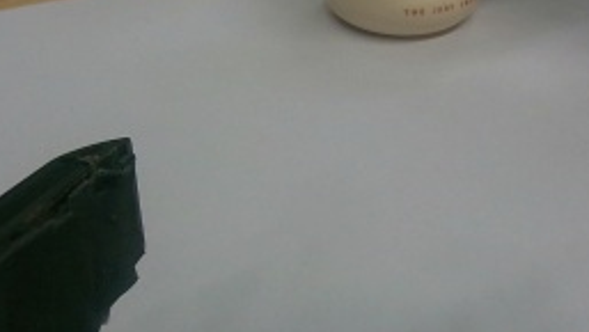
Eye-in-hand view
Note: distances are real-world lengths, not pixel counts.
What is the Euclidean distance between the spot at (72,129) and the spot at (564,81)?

26.0 cm

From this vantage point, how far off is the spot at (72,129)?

25.6 cm

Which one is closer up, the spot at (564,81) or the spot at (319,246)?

the spot at (319,246)

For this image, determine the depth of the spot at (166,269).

19.0 cm

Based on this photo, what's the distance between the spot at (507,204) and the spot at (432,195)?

3.1 cm

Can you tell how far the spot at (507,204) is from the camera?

20.0 cm

